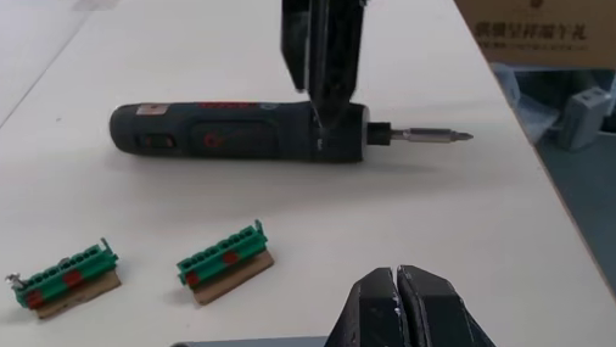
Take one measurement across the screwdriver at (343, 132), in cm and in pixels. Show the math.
Actual size ~ 24.1 cm
Opposite edges: (110, 127), (471, 136)
Apparent size = sqrt((471 - 110)**2 + (136 - 127)**2) = 361 px
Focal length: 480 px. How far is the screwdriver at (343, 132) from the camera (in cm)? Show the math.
Depth = focal length * actual size / apparent size = 480 * 24.1 / 361 = 32.0 cm
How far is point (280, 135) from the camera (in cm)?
30.4
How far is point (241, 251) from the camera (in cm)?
25.3
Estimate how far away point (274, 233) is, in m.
0.280
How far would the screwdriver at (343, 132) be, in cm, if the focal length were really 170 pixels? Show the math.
Depth = focal length * actual size / apparent size = 170 * 24.1 / 361 = 11.3 cm
